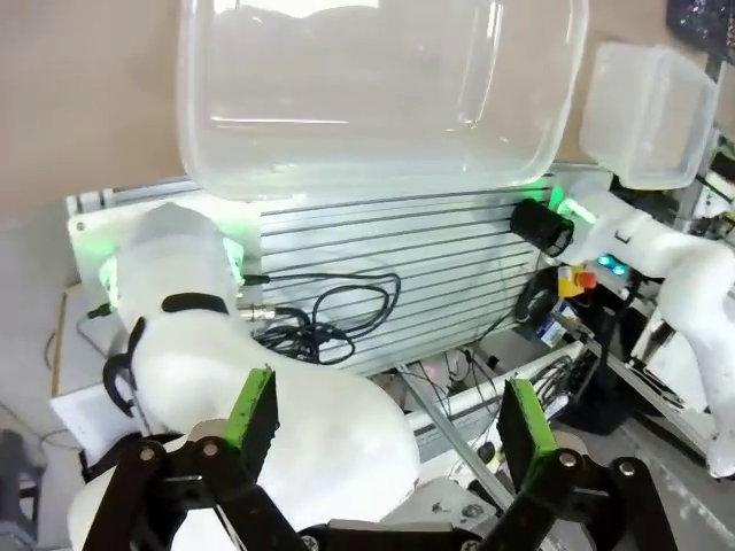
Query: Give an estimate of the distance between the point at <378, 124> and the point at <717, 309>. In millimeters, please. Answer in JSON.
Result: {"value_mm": 663}
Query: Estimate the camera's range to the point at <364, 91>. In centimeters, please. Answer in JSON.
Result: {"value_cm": 35.3}
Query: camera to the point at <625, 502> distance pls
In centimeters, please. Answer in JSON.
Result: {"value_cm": 7.5}
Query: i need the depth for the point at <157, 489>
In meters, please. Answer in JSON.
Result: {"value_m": 0.085}
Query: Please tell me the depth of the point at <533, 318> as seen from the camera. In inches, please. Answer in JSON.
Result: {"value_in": 39.1}
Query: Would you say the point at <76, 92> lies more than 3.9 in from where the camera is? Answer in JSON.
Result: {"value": true}
